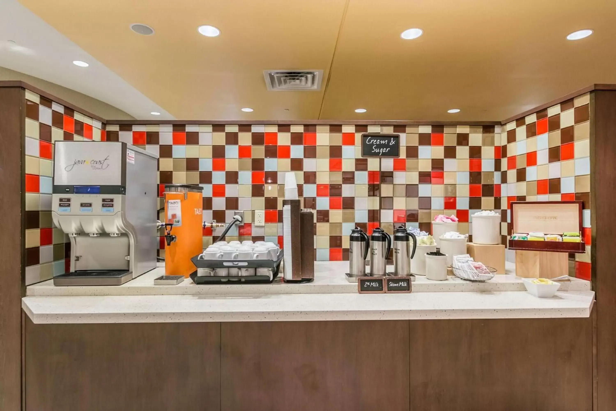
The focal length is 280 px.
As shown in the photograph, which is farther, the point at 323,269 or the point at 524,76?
the point at 524,76

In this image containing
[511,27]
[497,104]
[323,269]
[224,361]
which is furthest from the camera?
[497,104]

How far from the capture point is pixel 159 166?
2045 mm

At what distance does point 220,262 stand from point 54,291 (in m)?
0.84

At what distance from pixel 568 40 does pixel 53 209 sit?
12.7 feet

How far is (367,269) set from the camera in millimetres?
1714

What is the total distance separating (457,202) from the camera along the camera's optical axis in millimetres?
2088

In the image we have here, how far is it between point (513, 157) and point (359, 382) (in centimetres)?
179

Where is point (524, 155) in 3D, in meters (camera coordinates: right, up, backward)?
(1.42, 0.33, -1.85)

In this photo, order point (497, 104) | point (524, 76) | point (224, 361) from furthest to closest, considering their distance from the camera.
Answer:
1. point (497, 104)
2. point (524, 76)
3. point (224, 361)

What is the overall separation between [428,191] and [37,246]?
94.6 inches

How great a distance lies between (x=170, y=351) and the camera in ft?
4.02

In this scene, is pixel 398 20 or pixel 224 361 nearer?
pixel 224 361

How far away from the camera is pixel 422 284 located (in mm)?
1489

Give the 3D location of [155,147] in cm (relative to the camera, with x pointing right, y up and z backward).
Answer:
(-110, 42, -204)

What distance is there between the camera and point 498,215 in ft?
5.45

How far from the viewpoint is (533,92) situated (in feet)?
11.5

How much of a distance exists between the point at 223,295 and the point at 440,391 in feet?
3.58

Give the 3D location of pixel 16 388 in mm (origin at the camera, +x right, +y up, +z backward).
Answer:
(-1327, -833, -1281)

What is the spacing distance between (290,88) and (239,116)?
1.44 meters

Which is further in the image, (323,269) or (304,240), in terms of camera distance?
(323,269)

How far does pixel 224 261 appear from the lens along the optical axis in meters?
1.43

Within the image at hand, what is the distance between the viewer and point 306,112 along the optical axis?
166 inches
